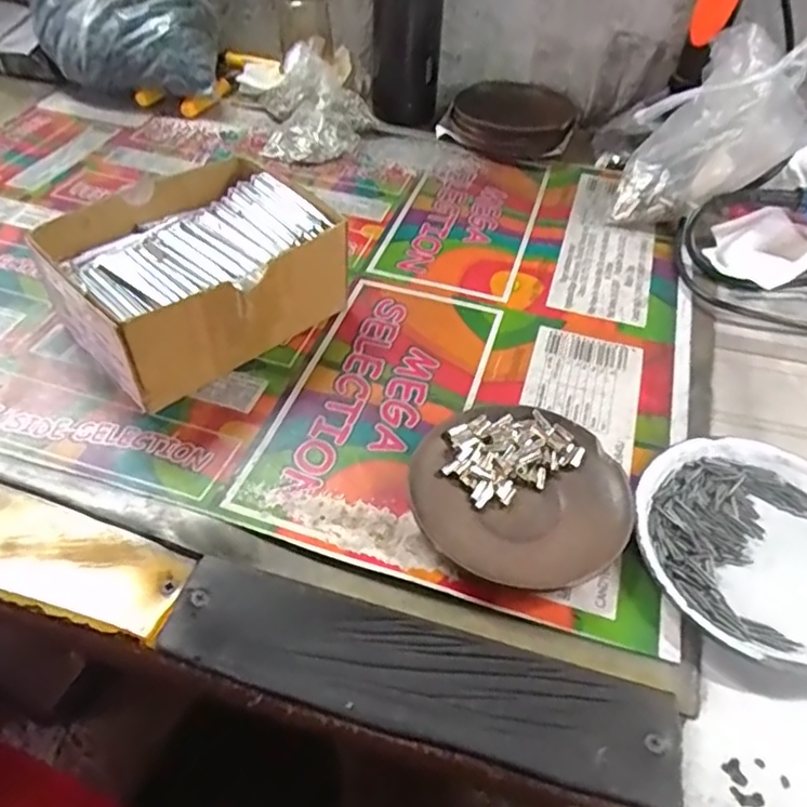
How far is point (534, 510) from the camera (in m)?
0.352
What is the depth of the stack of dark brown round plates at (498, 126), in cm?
65.2
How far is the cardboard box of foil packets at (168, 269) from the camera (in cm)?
42.9
